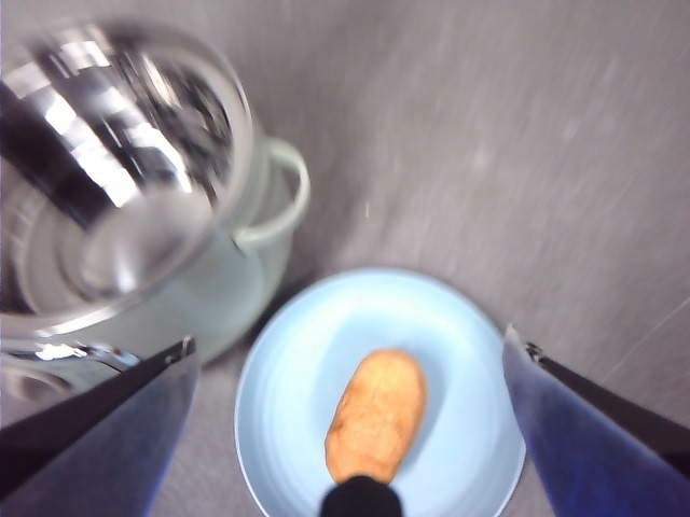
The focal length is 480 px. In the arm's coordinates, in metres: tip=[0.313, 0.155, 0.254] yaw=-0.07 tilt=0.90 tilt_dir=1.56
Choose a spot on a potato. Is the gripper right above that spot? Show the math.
Potato: at (377, 414)
Where the gripper would land: (369, 454)
Offset right in the image ≈ 0.006 m
Offset up in the image ≈ 0.021 m
Image right, in the arm's axes = (cos(yaw), sin(yaw)) = (cos(-0.07), sin(-0.07)) = (0.998, -0.070)
Image up, in the arm's axes = (-sin(yaw), cos(yaw)) = (0.070, 0.998)
Move = offset right × image right + offset up × image up = 0.006 × (0.998, -0.070) + 0.021 × (0.070, 0.998) = (0.007, 0.021) m
New position = tip + move = (0.313, 0.155) + (0.007, 0.021) = (0.320, 0.176) m
Distance to move = √(0.007² + 0.021²) = 0.022 m
Lined up (within 0.02 m)? 0.022 ≥ 0.02, so no
